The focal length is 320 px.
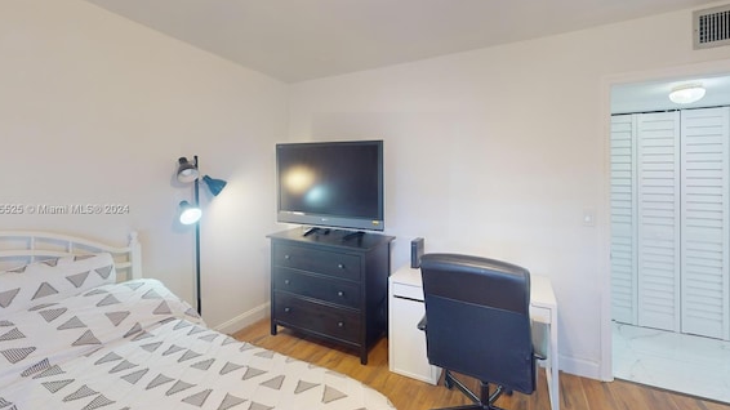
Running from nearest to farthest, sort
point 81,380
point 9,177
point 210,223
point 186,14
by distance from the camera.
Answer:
point 81,380
point 9,177
point 186,14
point 210,223

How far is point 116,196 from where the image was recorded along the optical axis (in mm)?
2154

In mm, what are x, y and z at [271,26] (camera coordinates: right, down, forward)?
(-634, -1219, 2230)

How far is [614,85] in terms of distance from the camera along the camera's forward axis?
2119 mm

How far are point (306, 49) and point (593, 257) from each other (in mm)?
2661

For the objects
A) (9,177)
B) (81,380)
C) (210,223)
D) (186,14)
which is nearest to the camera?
(81,380)

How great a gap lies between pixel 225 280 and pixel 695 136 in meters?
4.44

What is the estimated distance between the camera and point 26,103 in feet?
5.84

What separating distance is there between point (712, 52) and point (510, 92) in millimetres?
1133

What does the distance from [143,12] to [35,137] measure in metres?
0.97

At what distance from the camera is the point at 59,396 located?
1173 mm

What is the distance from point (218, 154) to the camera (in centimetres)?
280

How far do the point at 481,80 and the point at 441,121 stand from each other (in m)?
0.43

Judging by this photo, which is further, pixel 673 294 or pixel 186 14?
pixel 673 294

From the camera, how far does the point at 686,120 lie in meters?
2.80

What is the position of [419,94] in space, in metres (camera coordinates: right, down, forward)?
(0.48, -0.95, 2.76)

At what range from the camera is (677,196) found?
284 cm

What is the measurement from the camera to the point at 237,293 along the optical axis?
9.98 feet

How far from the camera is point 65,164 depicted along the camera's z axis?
6.32ft

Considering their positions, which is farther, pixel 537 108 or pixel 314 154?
pixel 314 154

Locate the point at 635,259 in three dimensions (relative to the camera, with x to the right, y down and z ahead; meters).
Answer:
(2.65, 0.54, 3.03)

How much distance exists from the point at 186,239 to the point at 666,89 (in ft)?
12.9

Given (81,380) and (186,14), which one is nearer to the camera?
(81,380)
